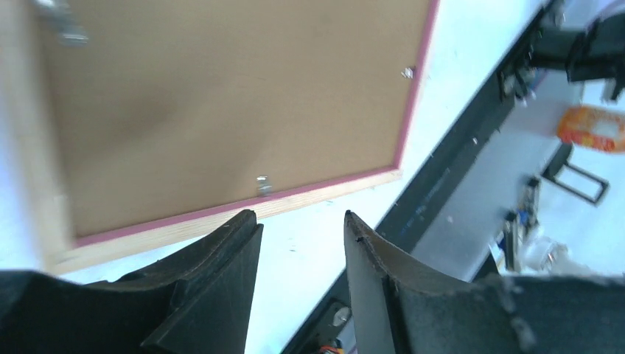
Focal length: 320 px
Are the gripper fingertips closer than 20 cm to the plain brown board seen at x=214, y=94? yes
